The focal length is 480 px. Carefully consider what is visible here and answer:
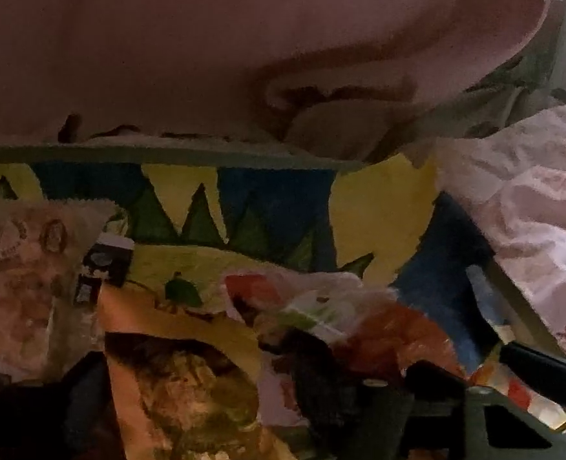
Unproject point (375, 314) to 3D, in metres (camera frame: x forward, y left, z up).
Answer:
(0.255, -0.051, -0.045)

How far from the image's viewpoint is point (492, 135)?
582mm

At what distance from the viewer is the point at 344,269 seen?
0.326 m

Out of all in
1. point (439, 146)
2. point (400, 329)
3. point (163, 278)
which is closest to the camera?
point (400, 329)

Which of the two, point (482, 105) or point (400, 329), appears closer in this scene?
point (400, 329)

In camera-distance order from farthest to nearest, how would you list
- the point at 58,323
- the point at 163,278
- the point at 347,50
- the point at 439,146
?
the point at 439,146, the point at 347,50, the point at 163,278, the point at 58,323

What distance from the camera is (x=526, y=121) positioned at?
57.4 cm

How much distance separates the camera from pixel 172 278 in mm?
262

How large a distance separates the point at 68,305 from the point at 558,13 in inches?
36.11

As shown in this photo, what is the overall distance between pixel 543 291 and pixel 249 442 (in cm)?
30.4

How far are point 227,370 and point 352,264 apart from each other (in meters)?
0.203

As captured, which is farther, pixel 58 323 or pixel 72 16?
pixel 72 16

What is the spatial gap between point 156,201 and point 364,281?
151 mm

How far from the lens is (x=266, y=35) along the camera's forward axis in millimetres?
469

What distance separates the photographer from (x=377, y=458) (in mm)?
74

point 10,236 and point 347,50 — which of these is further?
point 347,50

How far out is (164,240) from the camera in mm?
297

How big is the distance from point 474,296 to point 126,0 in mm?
403

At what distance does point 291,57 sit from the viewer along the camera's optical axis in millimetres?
496

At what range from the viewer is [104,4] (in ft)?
1.345

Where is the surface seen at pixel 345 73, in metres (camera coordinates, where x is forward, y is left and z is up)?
(0.493, -0.070, 0.166)

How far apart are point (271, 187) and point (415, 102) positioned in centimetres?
21.1

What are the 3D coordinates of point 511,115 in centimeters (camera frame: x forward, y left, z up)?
(61.7, -33.1, 16.2)
